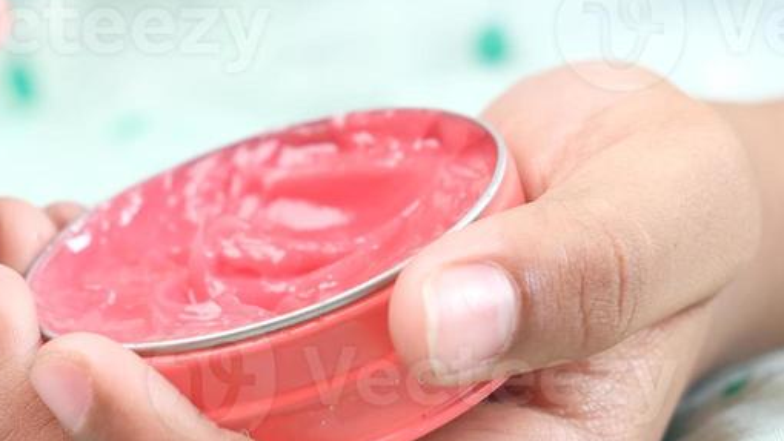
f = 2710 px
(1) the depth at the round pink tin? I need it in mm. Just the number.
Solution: 289
